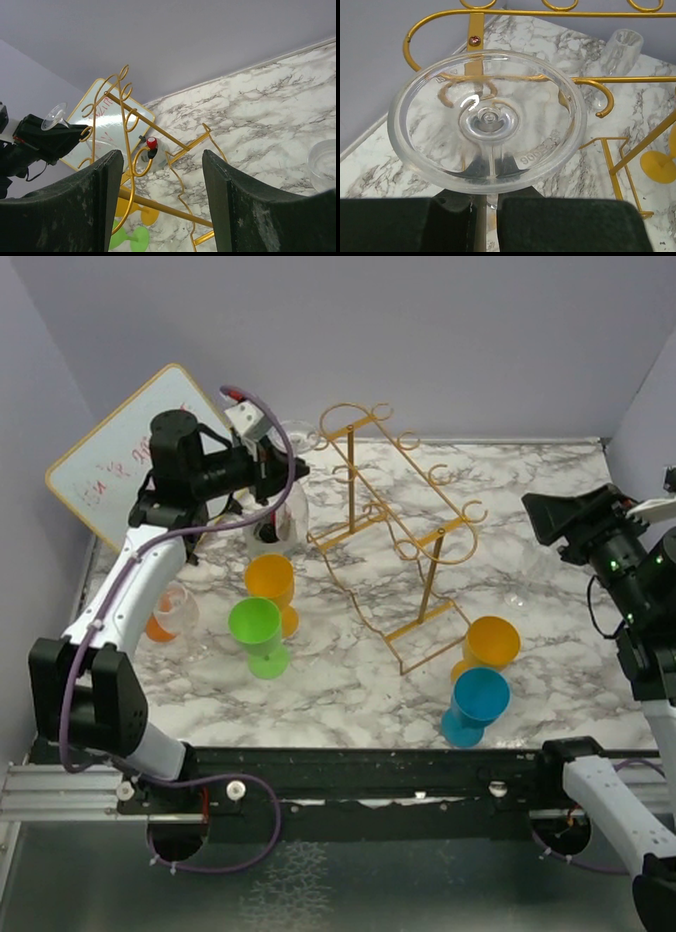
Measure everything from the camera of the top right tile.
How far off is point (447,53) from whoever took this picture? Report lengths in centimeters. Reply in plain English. Estimated at 67 cm.
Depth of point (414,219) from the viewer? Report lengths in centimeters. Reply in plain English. The depth is 3 cm.
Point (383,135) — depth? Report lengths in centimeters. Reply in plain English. Looks like 52 cm.
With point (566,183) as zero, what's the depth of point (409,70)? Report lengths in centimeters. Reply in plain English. 11 cm behind.
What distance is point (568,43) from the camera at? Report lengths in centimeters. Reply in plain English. I'd say 72 cm.
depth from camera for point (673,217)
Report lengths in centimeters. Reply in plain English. Roughly 43 cm.
